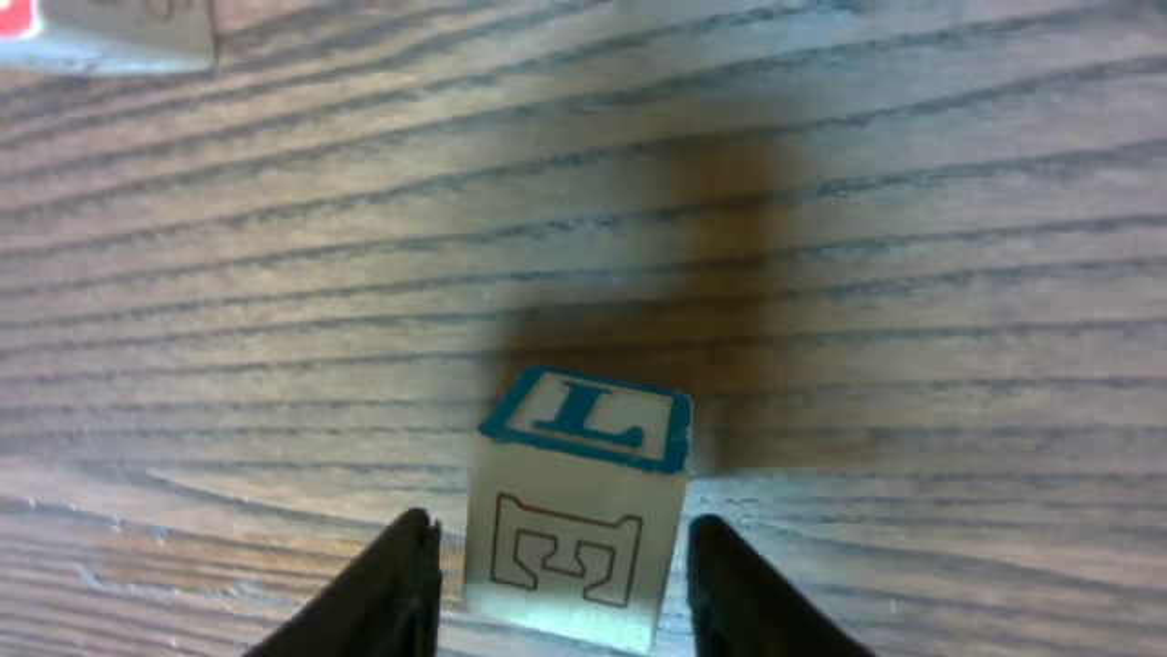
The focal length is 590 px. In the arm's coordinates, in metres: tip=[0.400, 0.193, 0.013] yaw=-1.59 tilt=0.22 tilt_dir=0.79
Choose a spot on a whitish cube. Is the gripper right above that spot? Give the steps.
Whitish cube: at (584, 493)
Where the gripper would land: (576, 543)
Error right in the image ≈ 0.003 m
Error up in the image ≈ 0.016 m
Image right, in the arm's axes = (cos(yaw), sin(yaw)) = (cos(-1.59), sin(-1.59)) = (-0.019, -1.000)
Image up, in the arm's axes = (-sin(yaw), cos(yaw)) = (1.000, -0.019)
Move = error right * image right + error up * image up = 0.003 * (-0.019, -1.000) + 0.016 * (1.000, -0.019) = (0.016, -0.003) m
New position = tip + move = (0.400, 0.193) + (0.016, -0.003) = (0.416, 0.190) m
Distance to move = sqrt(0.016^2 + (-0.003)^2) = 0.016 m
Lined up (within 0.02 m)? 0.016 < 0.02, so yes
